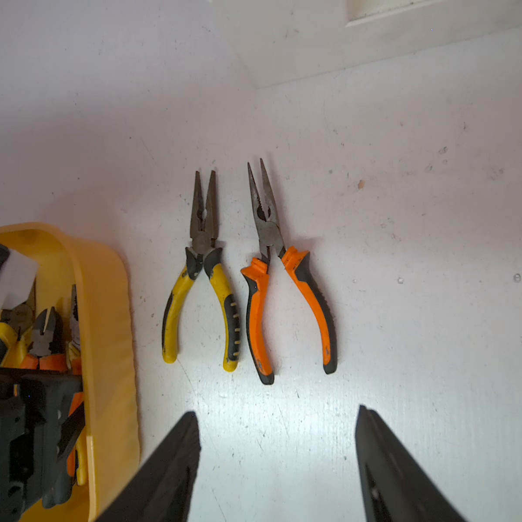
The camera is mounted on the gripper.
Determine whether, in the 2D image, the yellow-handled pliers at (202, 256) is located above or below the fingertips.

In the 2D image, the yellow-handled pliers at (202, 256) is above the fingertips.

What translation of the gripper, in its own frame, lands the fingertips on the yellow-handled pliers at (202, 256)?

Move the gripper 7.6 cm to the left, 2.5 cm down and 17.0 cm forward.

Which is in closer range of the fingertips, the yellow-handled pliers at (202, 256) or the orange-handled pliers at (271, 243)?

Should be the orange-handled pliers.

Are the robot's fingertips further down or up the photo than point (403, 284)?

In the photo, the robot's fingertips appear further down.

